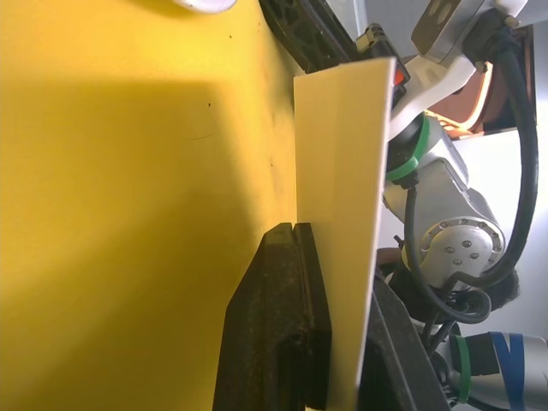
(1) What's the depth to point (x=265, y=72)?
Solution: Roughly 17.1 centimeters.
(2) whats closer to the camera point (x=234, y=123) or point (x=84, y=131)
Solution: Point (x=84, y=131).
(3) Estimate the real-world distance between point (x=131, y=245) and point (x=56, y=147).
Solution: Roughly 2.4 centimeters.
